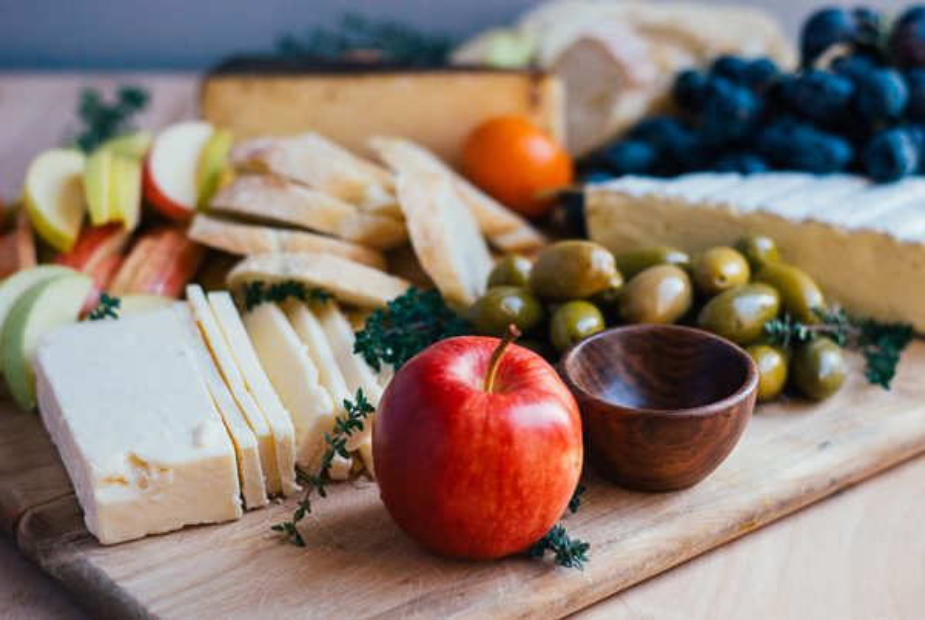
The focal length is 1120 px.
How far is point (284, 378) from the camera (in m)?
0.426
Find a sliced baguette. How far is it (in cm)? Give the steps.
Position in the image: (275, 241)
Endpoints: (188, 230), (384, 258)
Size in pixels = sqrt((384 - 188)^2 + (258 - 230)^2) = 198 px
True size: about 9.1 cm
Depth = focal length * true size / size in pixels = 1120 * 9.1 / 198 = 51.5 cm
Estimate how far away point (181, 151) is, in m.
0.566
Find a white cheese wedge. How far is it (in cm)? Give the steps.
Position in the image: (137, 426)
Endpoints: (79, 324), (187, 522)
Size in pixels = sqrt((187 - 79)^2 + (522 - 324)^2) = 226 px
True size: about 7.6 cm
Depth = focal length * true size / size in pixels = 1120 * 7.6 / 226 = 37.7 cm
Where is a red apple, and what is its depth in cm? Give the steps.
Position in the image: (477, 448)
Endpoints: (474, 557), (480, 338)
Size in pixels = sqrt((480 - 474)^2 + (557 - 338)^2) = 219 px
True size: about 6.7 cm
Depth = focal length * true size / size in pixels = 1120 * 6.7 / 219 = 34.3 cm
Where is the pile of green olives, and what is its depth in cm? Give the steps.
Position in the image: (665, 298)
Endpoints: (489, 283), (840, 347)
Size in pixels = sqrt((840 - 489)^2 + (347 - 283)^2) = 357 px
True size: about 14.3 cm
Depth = focal length * true size / size in pixels = 1120 * 14.3 / 357 = 44.9 cm
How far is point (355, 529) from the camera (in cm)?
37.5
